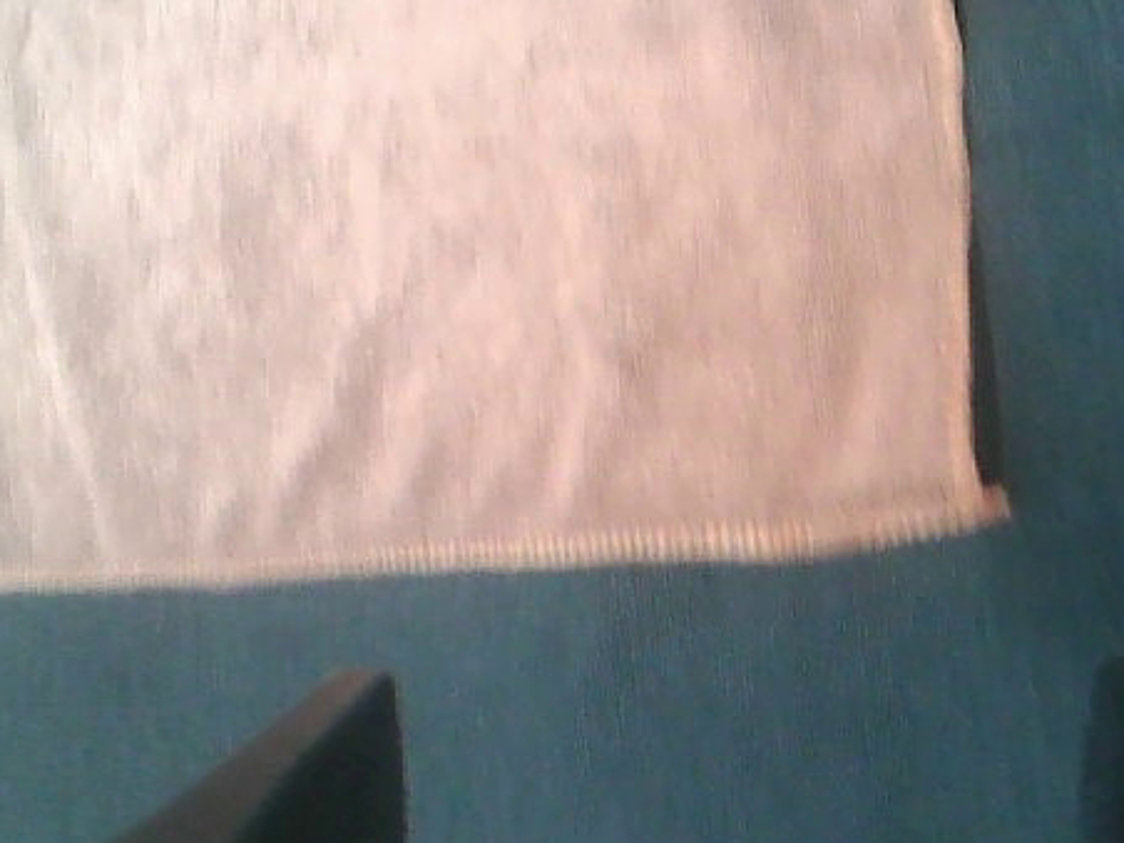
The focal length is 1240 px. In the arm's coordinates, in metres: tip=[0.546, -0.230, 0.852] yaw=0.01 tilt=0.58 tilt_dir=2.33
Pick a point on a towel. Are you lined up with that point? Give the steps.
Towel: pixel (436, 205)
Spot straight below the gripper: (966, 638)
Offset right in the image ≈ -0.115 m
Offset up in the image ≈ 0.087 m
Image right, in the arm's axes = (cos(yaw), sin(yaw)) = (cos(0.01), sin(0.01)) = (1.000, 0.010)
Image up, in the arm's axes = (-sin(yaw), cos(yaw)) = (-0.010, 1.000)
Move = offset right × image right + offset up × image up = -0.115 × (1.000, 0.010) + 0.087 × (-0.010, 1.000) = (-0.116, 0.086) m
New position = tip + move = (0.546, -0.230) + (-0.116, 0.086) = (0.430, -0.144) m
Distance to move = √((-0.116)² + 0.086²) = 0.144 m
Lined up (within 0.02 m)? 0.144 ≥ 0.02, so no
